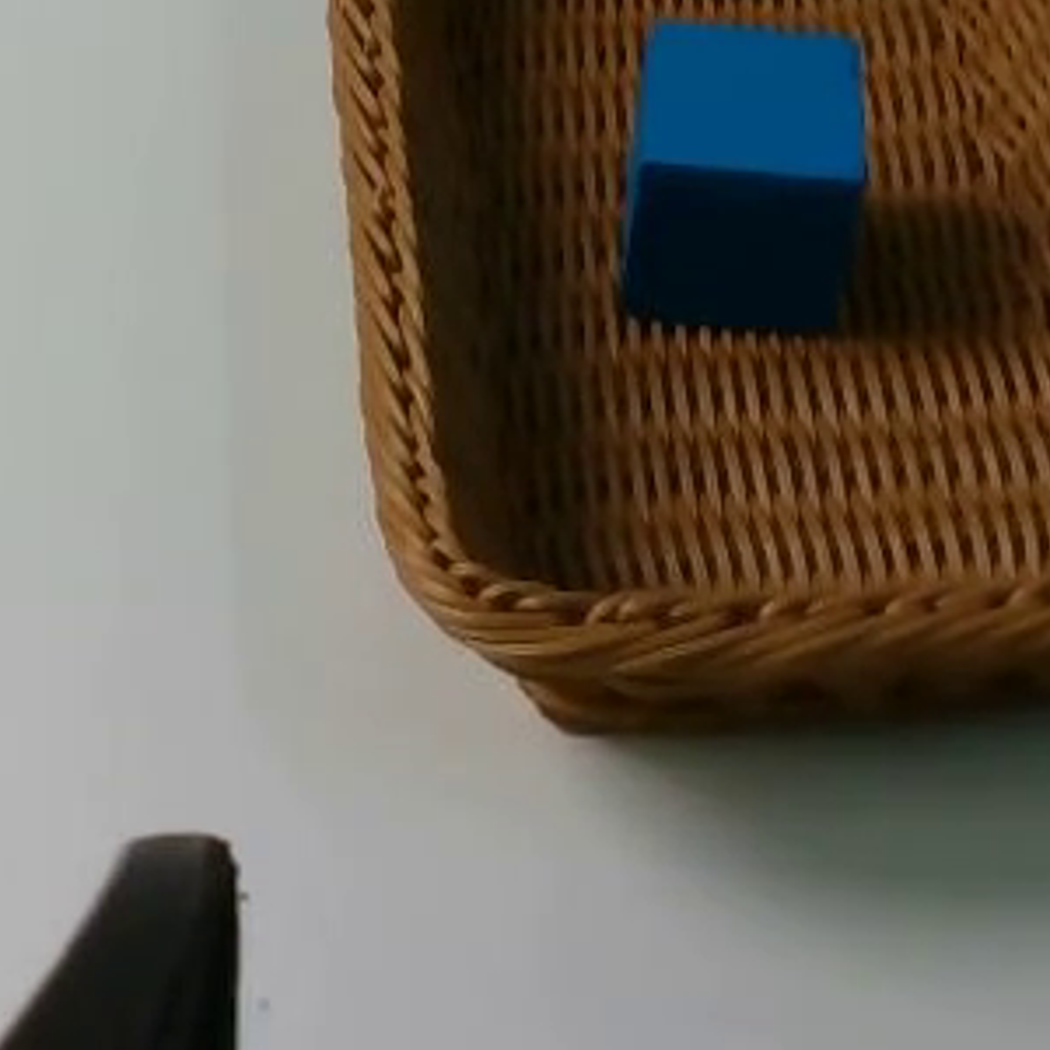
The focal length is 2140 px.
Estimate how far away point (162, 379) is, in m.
0.525
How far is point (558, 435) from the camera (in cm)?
49.8
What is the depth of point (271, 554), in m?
0.489
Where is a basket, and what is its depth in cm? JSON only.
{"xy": [379, 292], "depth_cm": 45.4}
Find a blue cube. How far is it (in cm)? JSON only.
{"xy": [743, 173], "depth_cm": 47.7}
